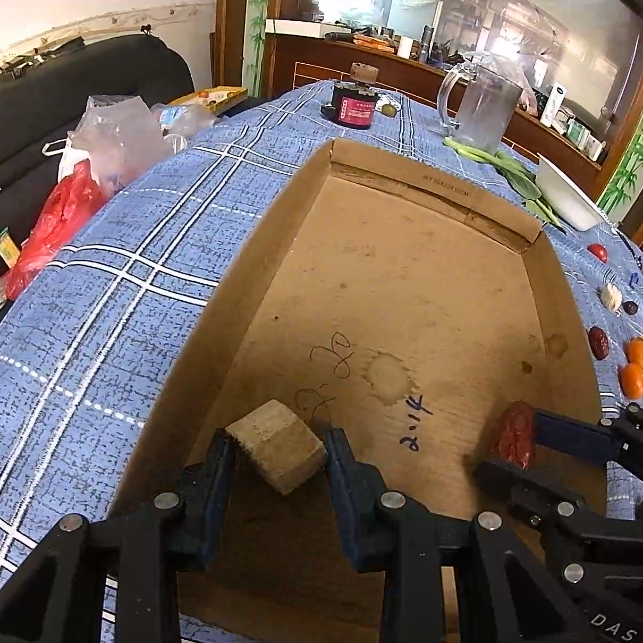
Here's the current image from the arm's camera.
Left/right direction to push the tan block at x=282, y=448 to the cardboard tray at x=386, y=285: right.
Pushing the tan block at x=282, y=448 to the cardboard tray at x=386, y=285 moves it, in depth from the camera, farther
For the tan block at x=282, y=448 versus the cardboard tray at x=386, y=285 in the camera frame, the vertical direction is down.
